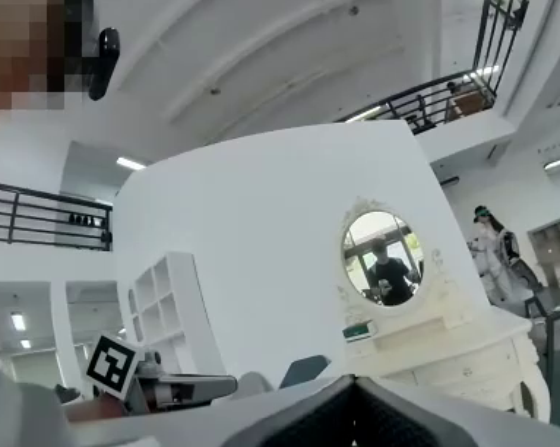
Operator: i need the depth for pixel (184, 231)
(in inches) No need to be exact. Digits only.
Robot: 85
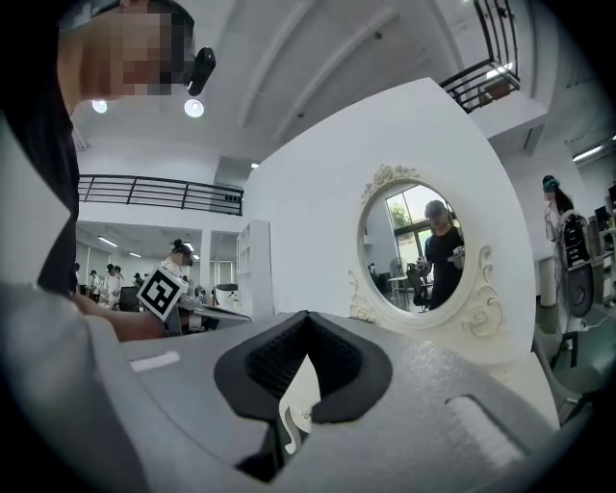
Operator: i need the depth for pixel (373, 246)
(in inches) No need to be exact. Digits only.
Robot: 26
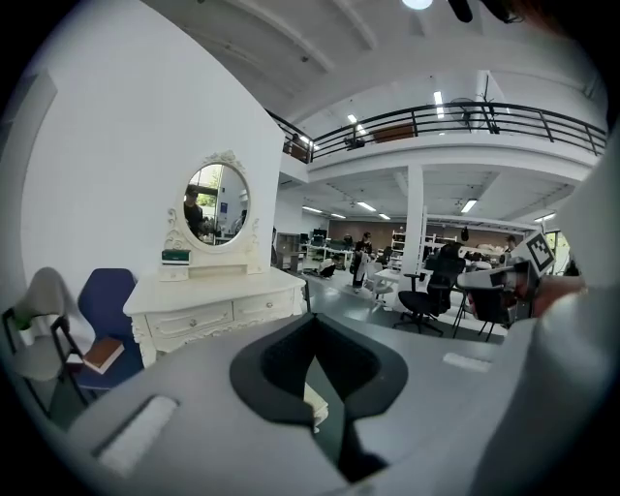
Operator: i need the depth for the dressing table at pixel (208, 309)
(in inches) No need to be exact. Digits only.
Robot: 21
